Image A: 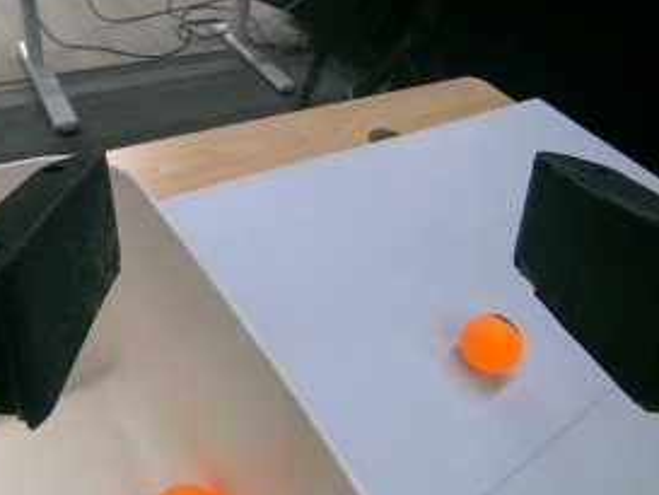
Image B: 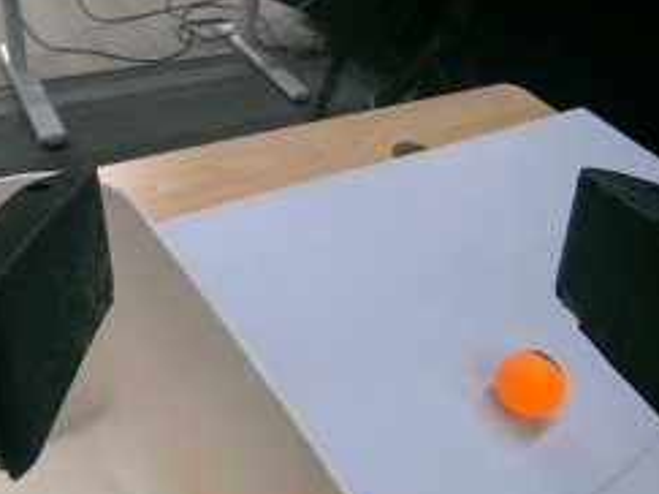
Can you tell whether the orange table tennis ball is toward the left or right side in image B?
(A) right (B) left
A
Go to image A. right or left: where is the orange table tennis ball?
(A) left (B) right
B
